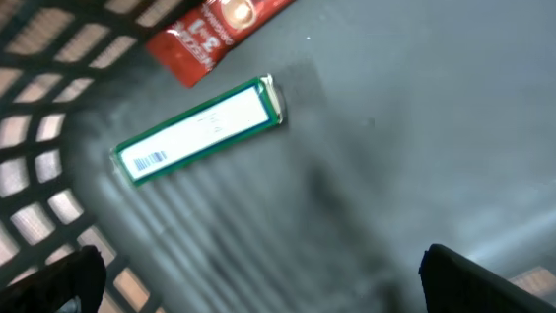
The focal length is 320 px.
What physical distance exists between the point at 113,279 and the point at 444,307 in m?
0.187

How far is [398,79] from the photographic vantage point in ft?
0.591

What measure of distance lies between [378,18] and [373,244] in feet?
0.438

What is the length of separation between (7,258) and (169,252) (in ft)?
0.304

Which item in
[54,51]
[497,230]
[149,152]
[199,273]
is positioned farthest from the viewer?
[199,273]

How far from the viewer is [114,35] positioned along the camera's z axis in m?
0.156

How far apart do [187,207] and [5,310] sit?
155 mm

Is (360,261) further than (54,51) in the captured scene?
Yes

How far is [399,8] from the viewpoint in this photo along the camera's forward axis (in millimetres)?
172

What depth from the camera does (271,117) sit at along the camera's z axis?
157 millimetres

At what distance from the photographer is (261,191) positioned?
0.205m

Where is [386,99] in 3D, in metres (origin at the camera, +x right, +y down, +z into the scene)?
(0.062, -0.032, 0.183)

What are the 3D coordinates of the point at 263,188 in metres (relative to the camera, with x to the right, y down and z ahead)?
(-0.009, 0.020, 0.205)

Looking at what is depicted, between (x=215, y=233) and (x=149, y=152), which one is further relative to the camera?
(x=215, y=233)

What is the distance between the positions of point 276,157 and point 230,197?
0.136 ft

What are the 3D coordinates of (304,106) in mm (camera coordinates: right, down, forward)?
(15, -30, 189)

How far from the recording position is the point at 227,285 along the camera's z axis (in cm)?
22.4

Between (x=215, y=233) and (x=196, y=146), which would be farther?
(x=215, y=233)

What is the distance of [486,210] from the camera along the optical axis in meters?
0.191

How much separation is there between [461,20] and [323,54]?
0.073 meters

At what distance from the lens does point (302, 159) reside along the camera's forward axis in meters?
0.197

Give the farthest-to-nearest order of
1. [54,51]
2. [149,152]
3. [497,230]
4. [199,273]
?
1. [199,273]
2. [497,230]
3. [149,152]
4. [54,51]

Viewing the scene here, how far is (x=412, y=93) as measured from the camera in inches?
7.12
